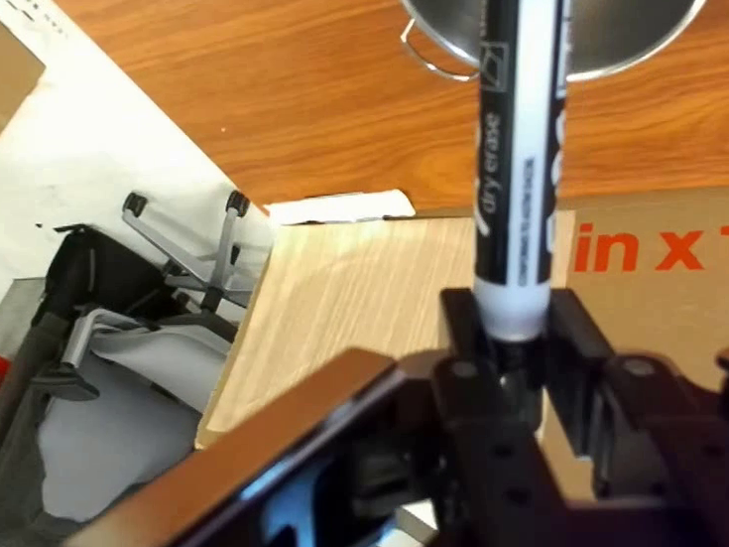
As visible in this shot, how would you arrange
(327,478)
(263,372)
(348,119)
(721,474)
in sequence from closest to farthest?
1. (721,474)
2. (327,478)
3. (348,119)
4. (263,372)

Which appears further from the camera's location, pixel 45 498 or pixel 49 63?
pixel 45 498

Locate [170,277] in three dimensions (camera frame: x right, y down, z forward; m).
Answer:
(-0.699, 0.013, 2.655)

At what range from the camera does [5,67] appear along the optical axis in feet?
5.111

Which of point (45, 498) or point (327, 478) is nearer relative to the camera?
point (327, 478)

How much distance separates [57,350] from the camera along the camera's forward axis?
6.766ft

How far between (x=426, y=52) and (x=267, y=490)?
28.6 cm

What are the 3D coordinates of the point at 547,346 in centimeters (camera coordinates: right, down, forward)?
(4.0, 1.6, 15.6)

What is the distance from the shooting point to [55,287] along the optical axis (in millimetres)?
2464

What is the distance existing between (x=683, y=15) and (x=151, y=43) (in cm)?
29.2

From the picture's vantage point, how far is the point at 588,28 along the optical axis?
253 mm

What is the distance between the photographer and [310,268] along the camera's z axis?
502 mm

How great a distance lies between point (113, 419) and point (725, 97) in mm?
1883

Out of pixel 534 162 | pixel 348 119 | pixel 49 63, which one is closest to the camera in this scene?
pixel 534 162

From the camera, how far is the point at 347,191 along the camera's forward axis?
0.474 meters

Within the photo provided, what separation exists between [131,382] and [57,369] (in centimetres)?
19.9

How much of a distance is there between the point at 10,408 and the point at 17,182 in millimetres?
771

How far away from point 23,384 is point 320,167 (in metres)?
1.849

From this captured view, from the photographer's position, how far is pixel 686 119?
33.3cm

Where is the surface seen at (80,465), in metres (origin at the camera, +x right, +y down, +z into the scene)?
(-0.734, 0.496, 1.931)

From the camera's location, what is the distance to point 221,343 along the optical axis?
6.416 feet

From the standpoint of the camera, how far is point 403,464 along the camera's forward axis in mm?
124

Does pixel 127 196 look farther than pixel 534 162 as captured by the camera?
Yes
